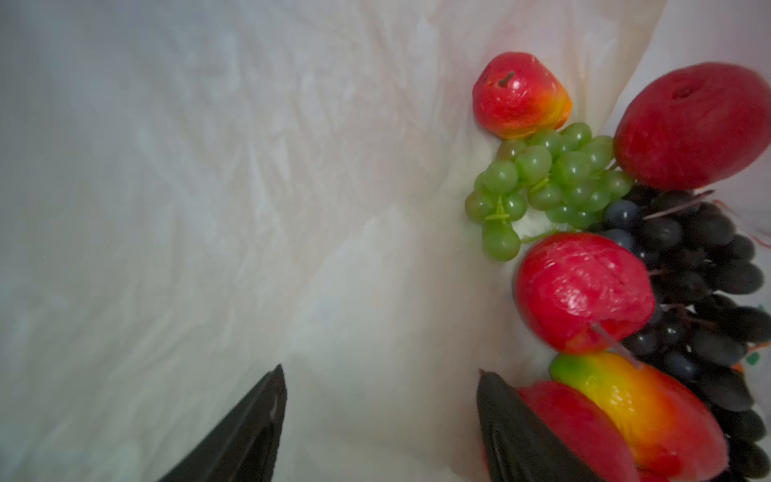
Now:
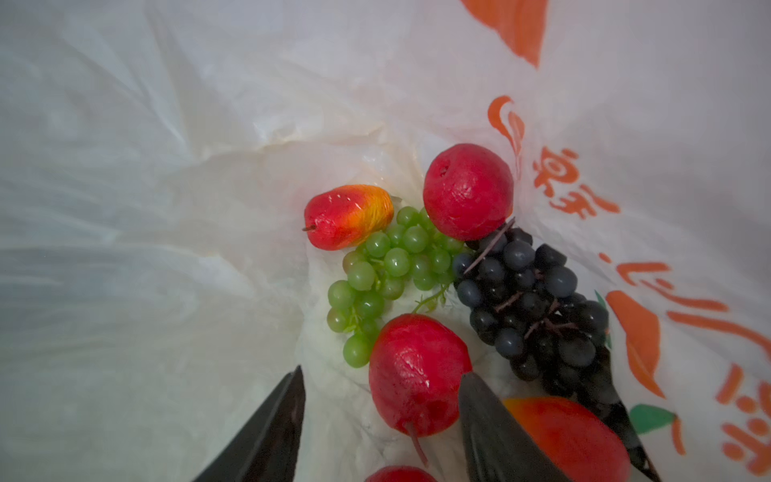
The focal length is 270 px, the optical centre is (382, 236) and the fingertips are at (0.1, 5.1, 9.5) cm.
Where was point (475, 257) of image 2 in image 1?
[651, 211]
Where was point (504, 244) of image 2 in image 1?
[695, 211]
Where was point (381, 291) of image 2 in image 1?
[534, 194]
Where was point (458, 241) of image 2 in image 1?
[632, 187]
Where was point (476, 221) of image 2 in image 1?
[686, 170]
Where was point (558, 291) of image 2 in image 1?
[729, 285]
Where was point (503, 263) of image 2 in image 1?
[685, 230]
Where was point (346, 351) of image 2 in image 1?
[484, 236]
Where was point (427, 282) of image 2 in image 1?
[565, 214]
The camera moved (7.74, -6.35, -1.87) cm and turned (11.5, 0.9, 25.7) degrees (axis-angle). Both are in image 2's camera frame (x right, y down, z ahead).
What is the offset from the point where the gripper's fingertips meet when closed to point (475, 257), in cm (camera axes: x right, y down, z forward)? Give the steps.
In image 1: (651, 211)
Lens distortion: small
Without the rotation = (651, 211) rotated by (-11.5, -0.9, -25.7) degrees = (609, 156)
Shift in x = 609 − 475 = 134 px
Pixels from centre = 609 − 382 = 227 px
Depth = (focal length × move right − pixels from centre × move ahead) / shift = (270 × 7.74 − 227 × (-1.87)) / 134 = (2089.8 − (-424.49)) / 134 = 2514.29 / 134 = 18.8 cm
Right of the camera = (x − centre x) × depth / focal length = (475 − 382) × 18.8 / 270 = 6.5 cm
Down from the camera = (y − centre y) × depth / focal length = (257 − 236) × 18.8 / 270 = 1.5 cm
From the fingertips = (right, down, depth) − fingertips = (6.5, 1.5, 18.8) − (0.1, 5.1, 9.5) = (6.4, -3.6, 9.3) cm
Would the fingertips close on that exact spot? no
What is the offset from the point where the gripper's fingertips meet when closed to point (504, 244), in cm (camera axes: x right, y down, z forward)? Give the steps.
In image 1: (695, 211)
Lens distortion: small
Without the rotation = (695, 211) rotated by (-11.5, -0.9, -25.7) degrees = (644, 139)
Shift in x = 644 − 504 = 140 px
Pixels from centre = 644 − 382 = 262 px
Depth = (focal length × move right − pixels from centre × move ahead) / shift = (270 × 7.74 − 262 × (-1.87)) / 140 = (2089.8 − (-489.94)) / 140 = 2579.74 / 140 = 18.4 cm
Right of the camera = (x − centre x) × depth / focal length = (504 − 382) × 18.4 / 270 = 8.3 cm
Down from the camera = (y − centre y) × depth / focal length = (244 − 236) × 18.4 / 270 = 0.5 cm
From the fingertips = (right, down, depth) − fingertips = (8.3, 0.5, 18.4) − (0.1, 5.1, 9.5) = (8.2, -4.6, 8.9) cm
Would the fingertips close on that exact spot? no
